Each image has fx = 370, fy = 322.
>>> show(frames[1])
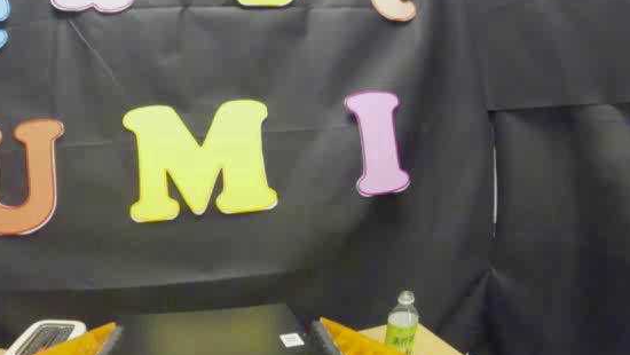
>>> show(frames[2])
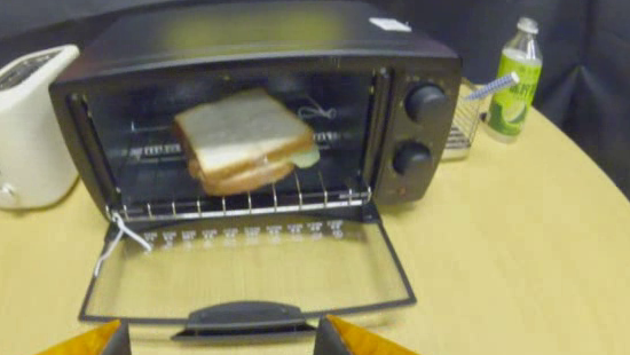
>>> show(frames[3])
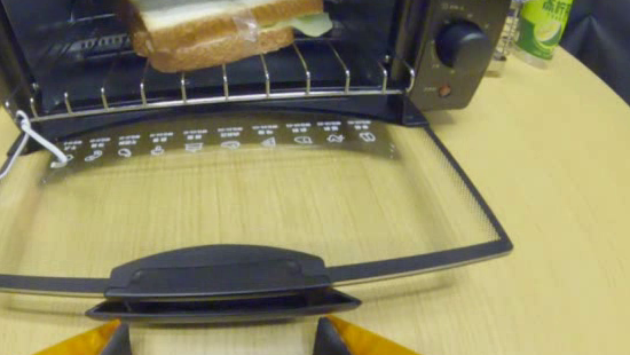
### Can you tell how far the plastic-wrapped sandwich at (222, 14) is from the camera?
17.6 cm

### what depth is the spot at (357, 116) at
23.4 cm

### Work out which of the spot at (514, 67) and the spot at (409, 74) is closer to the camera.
The spot at (409, 74)

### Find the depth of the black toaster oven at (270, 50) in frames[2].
23.7 cm

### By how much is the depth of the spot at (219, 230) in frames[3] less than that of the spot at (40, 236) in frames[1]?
46.6 cm

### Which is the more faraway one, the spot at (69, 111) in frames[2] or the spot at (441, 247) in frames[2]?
The spot at (441, 247) in frames[2]

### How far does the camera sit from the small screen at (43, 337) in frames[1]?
46.8 cm

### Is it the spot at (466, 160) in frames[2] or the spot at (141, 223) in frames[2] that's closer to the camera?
The spot at (141, 223) in frames[2]

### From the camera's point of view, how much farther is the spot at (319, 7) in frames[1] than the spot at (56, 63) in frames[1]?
27.6 cm

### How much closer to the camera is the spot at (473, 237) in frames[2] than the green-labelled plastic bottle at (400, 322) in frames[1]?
27.5 cm

